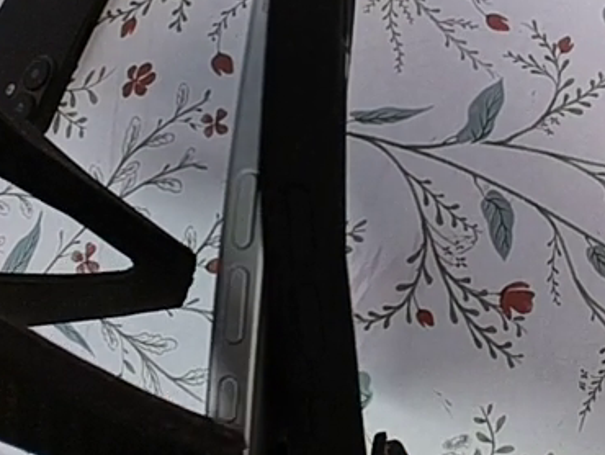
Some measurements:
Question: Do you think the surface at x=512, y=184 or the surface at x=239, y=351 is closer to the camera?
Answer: the surface at x=239, y=351

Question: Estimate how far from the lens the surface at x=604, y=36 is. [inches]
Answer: 7.2 inches

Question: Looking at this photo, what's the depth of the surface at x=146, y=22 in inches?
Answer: 9.2 inches

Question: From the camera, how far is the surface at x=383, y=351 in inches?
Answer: 7.0 inches

